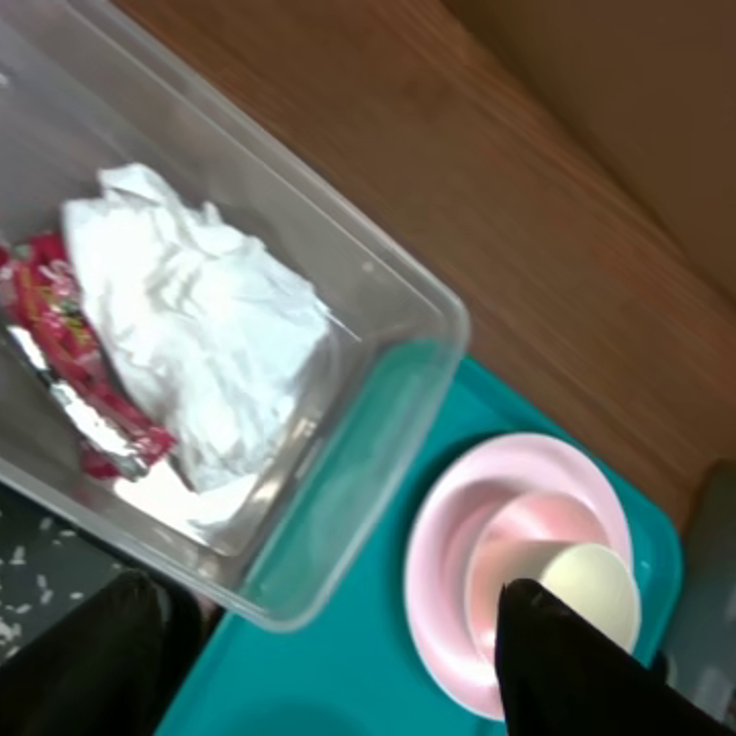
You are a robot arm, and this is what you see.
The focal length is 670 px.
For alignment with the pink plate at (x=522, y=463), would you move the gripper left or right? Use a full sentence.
To grasp the pink plate at (x=522, y=463), the jaws have to slide right.
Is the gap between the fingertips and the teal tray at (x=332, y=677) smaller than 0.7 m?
yep
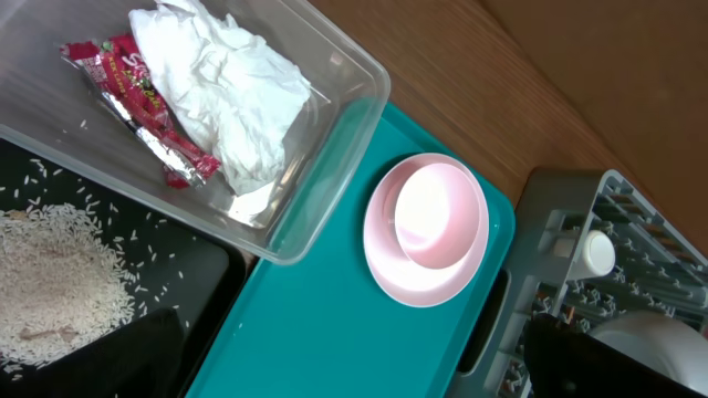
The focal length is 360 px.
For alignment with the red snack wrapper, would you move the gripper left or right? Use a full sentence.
To grasp the red snack wrapper, the jaws have to slide left.
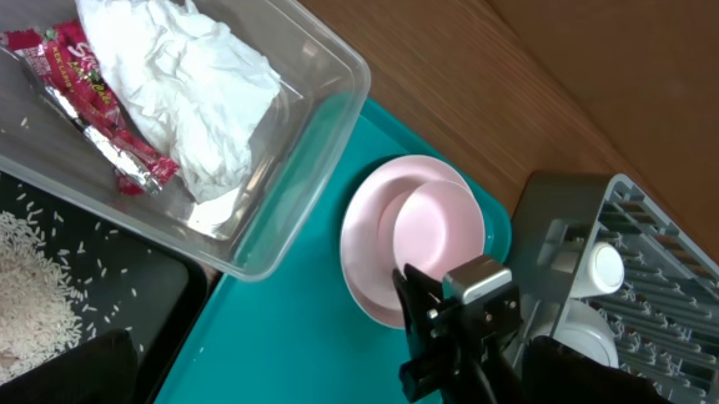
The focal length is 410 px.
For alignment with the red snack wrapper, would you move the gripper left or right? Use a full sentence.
To grasp the red snack wrapper, the jaws have to slide left.
